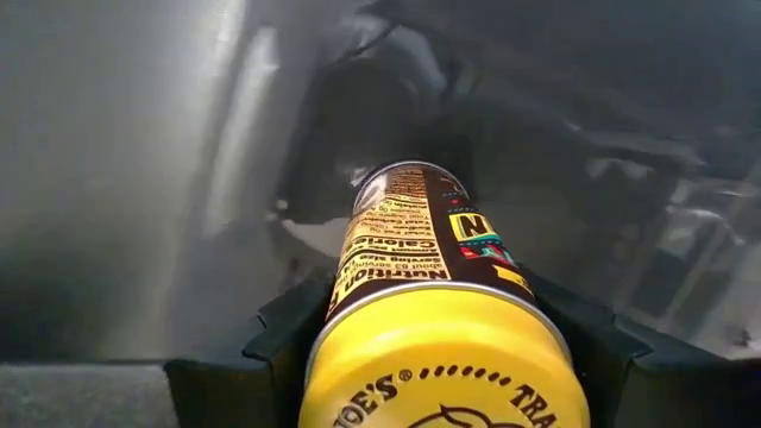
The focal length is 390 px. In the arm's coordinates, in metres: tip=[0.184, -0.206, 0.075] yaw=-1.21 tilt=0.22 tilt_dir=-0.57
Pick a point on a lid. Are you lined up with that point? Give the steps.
Lid: pixel (440, 339)
Where the gripper would land: (419, 285)
Error right in the image ≈ -0.010 m, after correcting for the viewing angle (in raw pixels, the point is right of the landing spot)
Error up in the image ≈ 0.012 m, after correcting for the viewing angle (in raw pixels, the point is below the landing spot)
Image right, in the arm's axes = (cos(yaw), sin(yaw)) = (cos(-1.21), sin(-1.21)) = (0.353, -0.936)
Image up, in the arm's axes = (-sin(yaw), cos(yaw)) = (0.936, 0.353)
Move = error right · image right + error up · image up = -0.010 · (0.353, -0.936) + 0.012 · (0.936, 0.353) = (0.008, 0.014) m
New position = tip + move = (0.184, -0.206) + (0.008, 0.014) = (0.192, -0.192) m
Distance to move = √(0.008² + 0.014²) = 0.016 m
Lined up (within 0.02 m)? 0.016 < 0.02, so yes
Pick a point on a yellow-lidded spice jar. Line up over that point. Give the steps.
Yellow-lidded spice jar: pixel (415, 274)
Where the gripper would land: (419, 285)
Error right in the image ≈ -0.011 m
Error up in the image ≈ 0.017 m
Image right, in the arm's axes = (cos(yaw), sin(yaw)) = (cos(-1.21), sin(-1.21)) = (0.353, -0.936)
Image up, in the arm's axes = (-sin(yaw), cos(yaw)) = (0.936, 0.353)
Move = error right · image right + error up · image up = -0.011 · (0.353, -0.936) + 0.017 · (0.936, 0.353) = (0.012, 0.016) m
New position = tip + move = (0.184, -0.206) + (0.012, 0.016) = (0.196, -0.190) m
Distance to move = √(0.012² + 0.016²) = 0.02000 m
Lined up before moving (within 0.02 m)? 0.02000 ≥ 0.02, so no
